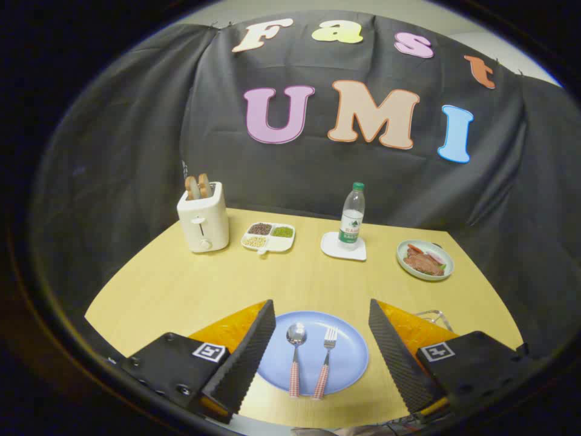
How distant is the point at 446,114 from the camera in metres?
0.539

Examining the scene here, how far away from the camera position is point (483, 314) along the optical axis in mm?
265

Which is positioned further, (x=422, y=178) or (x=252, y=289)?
(x=422, y=178)

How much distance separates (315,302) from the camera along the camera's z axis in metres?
0.393

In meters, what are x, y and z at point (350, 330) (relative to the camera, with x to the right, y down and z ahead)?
(0.097, 0.229, 0.287)

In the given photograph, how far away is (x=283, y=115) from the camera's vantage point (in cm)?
73.3

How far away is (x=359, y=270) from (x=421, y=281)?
18.8 centimetres

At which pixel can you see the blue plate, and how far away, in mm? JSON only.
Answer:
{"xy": [348, 363], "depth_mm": 231}

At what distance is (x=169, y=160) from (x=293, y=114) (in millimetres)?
672

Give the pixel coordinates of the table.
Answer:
[149, 290]

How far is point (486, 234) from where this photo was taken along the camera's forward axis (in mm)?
646

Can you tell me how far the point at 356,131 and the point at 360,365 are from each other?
2.785 feet

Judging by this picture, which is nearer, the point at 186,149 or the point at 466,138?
the point at 466,138

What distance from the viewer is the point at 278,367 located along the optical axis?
230mm

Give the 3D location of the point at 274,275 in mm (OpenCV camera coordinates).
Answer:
(-44, 163, 481)

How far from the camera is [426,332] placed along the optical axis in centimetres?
7.0

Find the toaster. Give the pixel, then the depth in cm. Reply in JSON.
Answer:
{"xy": [203, 221], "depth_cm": 49.9}

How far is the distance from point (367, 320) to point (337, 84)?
91.5cm

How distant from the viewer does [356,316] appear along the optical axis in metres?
0.347
